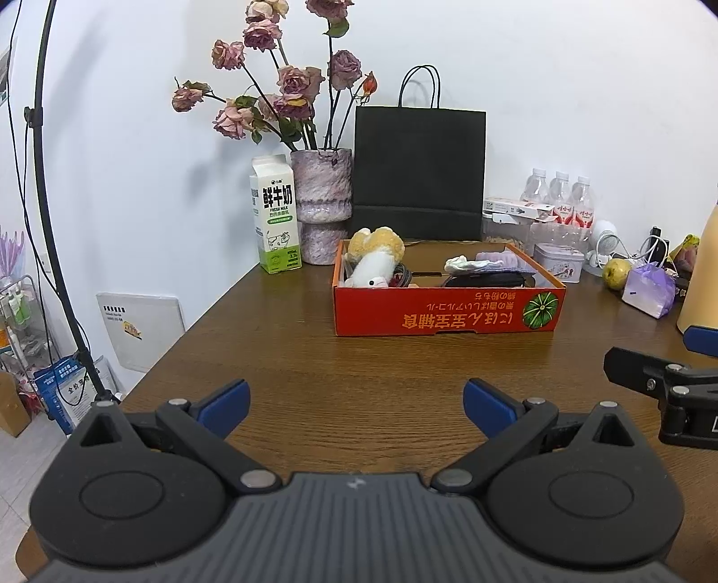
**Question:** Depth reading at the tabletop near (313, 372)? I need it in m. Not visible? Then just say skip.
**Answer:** 0.373

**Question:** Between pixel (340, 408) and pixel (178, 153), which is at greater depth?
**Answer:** pixel (178, 153)

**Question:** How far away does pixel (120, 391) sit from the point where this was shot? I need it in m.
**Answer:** 1.179

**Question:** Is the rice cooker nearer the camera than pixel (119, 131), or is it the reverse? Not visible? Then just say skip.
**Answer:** skip

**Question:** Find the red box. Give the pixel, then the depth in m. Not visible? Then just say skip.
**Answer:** (448, 309), 0.418 m

